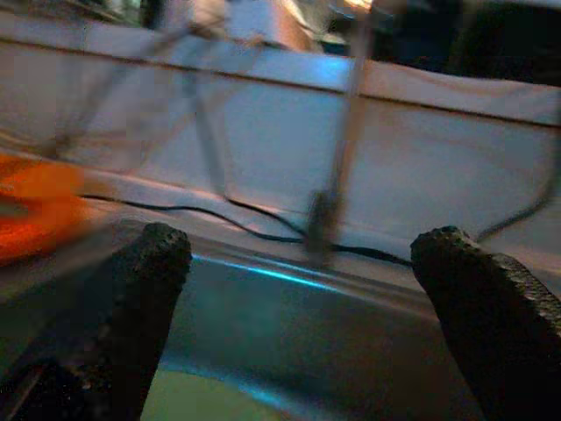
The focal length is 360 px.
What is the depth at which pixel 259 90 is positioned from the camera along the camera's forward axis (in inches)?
16.20

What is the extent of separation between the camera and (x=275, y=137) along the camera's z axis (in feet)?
1.39

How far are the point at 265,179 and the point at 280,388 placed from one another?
0.805 feet

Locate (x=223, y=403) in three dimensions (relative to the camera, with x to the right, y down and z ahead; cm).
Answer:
(-6.3, 21.7, 37.9)

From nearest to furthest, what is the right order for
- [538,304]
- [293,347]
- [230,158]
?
[538,304] < [293,347] < [230,158]

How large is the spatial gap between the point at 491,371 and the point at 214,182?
42.2 centimetres

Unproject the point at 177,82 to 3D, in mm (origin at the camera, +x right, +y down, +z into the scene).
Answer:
(-127, -150, 431)

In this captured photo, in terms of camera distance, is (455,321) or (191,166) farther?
(191,166)

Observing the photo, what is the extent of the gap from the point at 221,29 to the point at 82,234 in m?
0.28

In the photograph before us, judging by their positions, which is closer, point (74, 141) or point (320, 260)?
point (320, 260)

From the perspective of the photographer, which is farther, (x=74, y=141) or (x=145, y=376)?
(x=74, y=141)

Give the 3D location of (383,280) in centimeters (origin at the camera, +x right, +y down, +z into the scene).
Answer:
(11.7, 8.6, 39.7)

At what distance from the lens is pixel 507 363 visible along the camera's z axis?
0.218 ft

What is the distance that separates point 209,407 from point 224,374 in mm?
37

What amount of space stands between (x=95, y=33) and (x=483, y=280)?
51.5 centimetres

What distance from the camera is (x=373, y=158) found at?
405 mm

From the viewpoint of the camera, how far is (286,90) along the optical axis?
40.5 cm

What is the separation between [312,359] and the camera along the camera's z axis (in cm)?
37.6

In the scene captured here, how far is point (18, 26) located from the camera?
1.534ft

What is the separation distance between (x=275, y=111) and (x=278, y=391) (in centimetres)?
32.0

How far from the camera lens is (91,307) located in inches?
2.37

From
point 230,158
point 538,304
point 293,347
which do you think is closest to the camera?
point 538,304

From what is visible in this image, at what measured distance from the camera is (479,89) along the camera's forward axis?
13.96 inches
